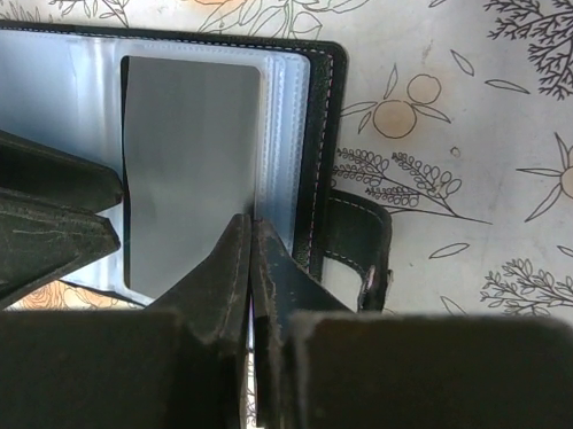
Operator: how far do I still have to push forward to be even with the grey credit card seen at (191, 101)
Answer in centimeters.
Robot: Estimated 3.5 cm.
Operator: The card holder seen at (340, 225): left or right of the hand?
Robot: Looks like right.
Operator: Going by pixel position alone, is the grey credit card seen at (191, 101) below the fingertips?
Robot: No.
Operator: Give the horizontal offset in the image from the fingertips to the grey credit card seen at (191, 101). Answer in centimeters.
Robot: For the grey credit card seen at (191, 101): 1.9 cm to the left.
